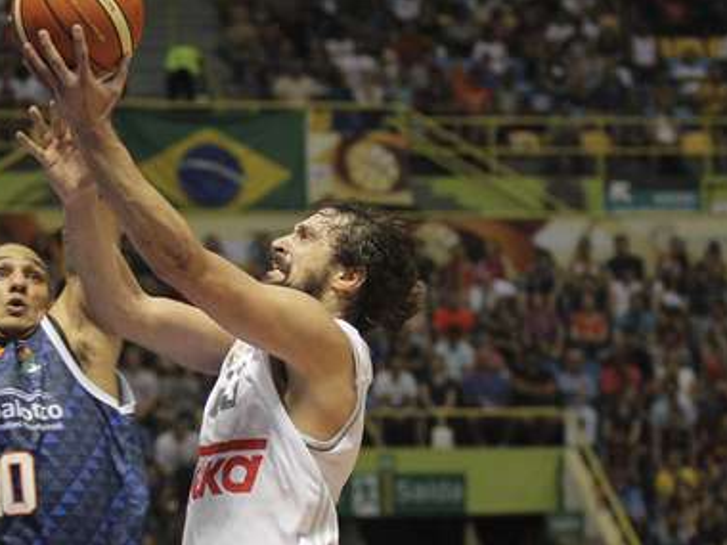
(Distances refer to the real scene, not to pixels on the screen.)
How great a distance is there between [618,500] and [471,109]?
6.26 metres

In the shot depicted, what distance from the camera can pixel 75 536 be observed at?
5988 mm

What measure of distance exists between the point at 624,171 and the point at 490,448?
16.4ft

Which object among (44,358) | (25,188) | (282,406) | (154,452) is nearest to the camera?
(282,406)

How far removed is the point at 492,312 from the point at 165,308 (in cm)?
1475

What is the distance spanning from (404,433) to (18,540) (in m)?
13.2

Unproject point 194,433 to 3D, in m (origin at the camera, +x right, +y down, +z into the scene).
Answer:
(-1.38, 1.31, 17.81)

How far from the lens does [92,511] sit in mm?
6024

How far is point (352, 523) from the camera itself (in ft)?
64.1

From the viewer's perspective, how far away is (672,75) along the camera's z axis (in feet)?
82.0

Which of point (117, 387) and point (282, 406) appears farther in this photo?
point (117, 387)

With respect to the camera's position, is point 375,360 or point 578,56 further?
point 578,56

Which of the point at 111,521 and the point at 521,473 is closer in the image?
the point at 111,521

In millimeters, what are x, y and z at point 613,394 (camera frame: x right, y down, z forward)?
(2226, 1094, 19658)

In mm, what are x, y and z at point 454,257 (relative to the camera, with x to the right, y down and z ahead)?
(859, -144, 20832)

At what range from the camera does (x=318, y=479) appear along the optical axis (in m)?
5.20

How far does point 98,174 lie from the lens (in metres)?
4.82

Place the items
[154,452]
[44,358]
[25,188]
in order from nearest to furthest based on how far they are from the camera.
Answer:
1. [44,358]
2. [154,452]
3. [25,188]

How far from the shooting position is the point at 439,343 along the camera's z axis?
19.7 metres

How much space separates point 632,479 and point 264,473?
552 inches

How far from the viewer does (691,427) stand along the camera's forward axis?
1924 centimetres

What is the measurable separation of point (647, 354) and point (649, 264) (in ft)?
7.23

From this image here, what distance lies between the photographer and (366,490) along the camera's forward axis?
61.2 ft
